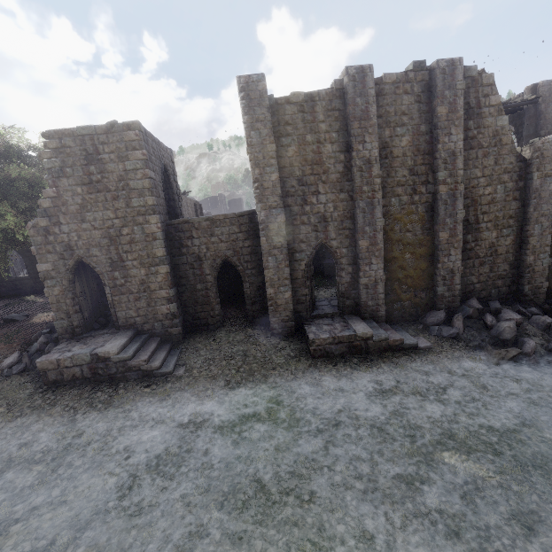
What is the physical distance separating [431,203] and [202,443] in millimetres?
15214

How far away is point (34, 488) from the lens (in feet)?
27.9

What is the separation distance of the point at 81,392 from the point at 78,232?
729 centimetres

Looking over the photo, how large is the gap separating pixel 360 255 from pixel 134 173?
11733 mm

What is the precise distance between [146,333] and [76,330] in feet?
11.3

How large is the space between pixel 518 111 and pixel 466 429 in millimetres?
22642

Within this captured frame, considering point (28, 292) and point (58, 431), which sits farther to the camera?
point (28, 292)

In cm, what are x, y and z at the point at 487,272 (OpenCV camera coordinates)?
(1184, -20, 1586)

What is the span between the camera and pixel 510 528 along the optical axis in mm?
6938

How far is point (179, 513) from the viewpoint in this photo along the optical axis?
7.75m

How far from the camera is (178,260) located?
601 inches

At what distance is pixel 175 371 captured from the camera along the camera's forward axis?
42.9 feet

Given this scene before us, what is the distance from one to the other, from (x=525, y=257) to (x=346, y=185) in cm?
1072

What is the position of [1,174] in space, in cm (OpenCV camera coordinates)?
(-1324, -487, 1362)

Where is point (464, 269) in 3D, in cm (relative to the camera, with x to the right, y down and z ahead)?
(1047, -34, 1573)

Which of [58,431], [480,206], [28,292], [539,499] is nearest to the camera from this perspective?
[539,499]

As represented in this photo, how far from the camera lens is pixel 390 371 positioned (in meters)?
12.6

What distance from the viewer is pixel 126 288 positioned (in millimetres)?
14262

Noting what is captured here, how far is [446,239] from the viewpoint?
14.9 m

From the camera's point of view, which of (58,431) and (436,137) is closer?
(58,431)

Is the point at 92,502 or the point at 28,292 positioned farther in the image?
the point at 28,292

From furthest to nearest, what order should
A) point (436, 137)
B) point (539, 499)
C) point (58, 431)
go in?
point (436, 137), point (58, 431), point (539, 499)

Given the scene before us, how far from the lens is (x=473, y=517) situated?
7234 millimetres
